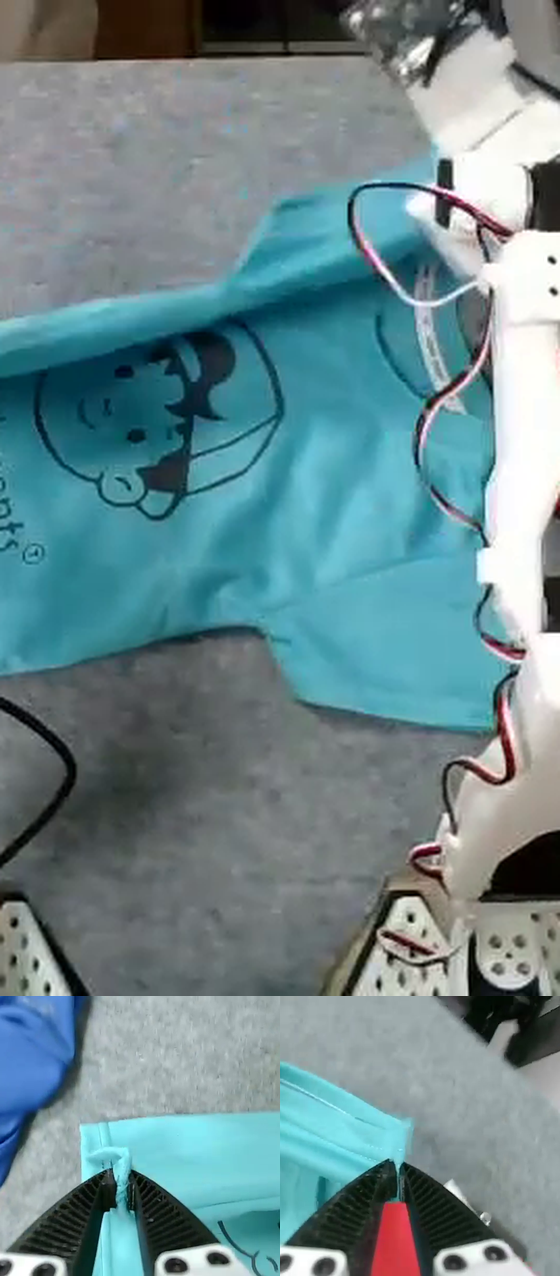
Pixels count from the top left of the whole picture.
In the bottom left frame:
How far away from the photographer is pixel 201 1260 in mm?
74

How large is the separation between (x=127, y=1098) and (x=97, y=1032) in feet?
0.199

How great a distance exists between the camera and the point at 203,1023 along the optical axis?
21.0cm

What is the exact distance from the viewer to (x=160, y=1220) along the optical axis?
9.2 centimetres

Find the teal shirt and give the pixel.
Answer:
(207, 1160)

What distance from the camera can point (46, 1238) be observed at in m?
0.083

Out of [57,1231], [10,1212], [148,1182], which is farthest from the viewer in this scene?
[10,1212]

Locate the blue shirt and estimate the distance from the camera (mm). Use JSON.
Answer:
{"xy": [3, 1072], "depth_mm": 201}

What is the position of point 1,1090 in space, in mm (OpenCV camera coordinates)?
(-105, -34, 198)

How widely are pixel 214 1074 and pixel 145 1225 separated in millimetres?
147

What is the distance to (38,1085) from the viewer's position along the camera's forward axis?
199mm

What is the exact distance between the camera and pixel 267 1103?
0.658 ft

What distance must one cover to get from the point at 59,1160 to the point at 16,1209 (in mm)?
46

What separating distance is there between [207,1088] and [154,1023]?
2.63 inches

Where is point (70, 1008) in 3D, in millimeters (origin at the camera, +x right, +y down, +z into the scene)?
(-55, -101, 208)

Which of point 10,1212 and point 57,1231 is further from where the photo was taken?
point 10,1212

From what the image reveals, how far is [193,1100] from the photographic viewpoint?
0.200 metres

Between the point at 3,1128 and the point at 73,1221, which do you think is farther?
the point at 3,1128

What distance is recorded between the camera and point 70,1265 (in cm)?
7.3
